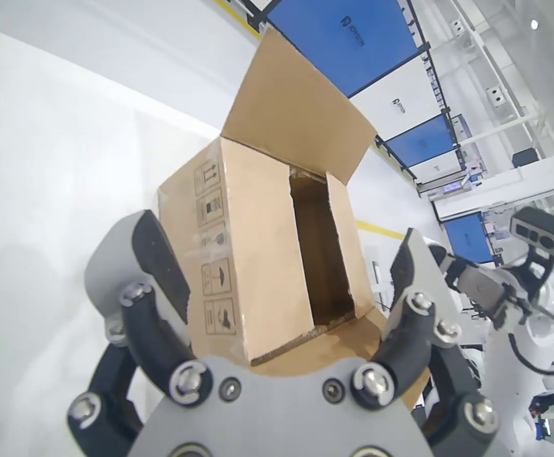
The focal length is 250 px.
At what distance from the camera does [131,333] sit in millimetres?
69

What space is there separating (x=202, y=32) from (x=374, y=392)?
80.86 inches

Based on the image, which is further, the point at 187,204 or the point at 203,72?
the point at 203,72

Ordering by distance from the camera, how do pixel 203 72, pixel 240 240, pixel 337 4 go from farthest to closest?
pixel 337 4 > pixel 203 72 > pixel 240 240

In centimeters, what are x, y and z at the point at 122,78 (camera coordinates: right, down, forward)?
(-69.4, -67.1, 104.0)

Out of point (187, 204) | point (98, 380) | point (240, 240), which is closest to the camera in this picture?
point (98, 380)

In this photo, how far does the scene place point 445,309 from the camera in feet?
0.27

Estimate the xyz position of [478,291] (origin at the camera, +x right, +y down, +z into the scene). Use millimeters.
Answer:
(270, 86, 318)

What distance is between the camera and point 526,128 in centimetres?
464.5

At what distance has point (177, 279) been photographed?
10.5 cm

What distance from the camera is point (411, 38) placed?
7.473 feet

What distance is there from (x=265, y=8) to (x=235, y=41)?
52.7 cm

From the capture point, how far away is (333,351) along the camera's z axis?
0.939 feet

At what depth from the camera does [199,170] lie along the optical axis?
0.945 feet

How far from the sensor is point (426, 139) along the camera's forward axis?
3.98m

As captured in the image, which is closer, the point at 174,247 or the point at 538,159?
the point at 174,247

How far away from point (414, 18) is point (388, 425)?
316.5cm

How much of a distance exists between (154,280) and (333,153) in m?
0.38

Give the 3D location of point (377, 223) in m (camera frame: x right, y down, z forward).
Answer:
(1.233, -0.068, 2.996)

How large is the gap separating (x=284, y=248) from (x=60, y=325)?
9.92 inches

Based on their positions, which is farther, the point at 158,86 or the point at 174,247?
the point at 158,86

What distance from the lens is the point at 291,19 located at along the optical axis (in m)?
2.06

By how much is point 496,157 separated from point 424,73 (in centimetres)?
375.5
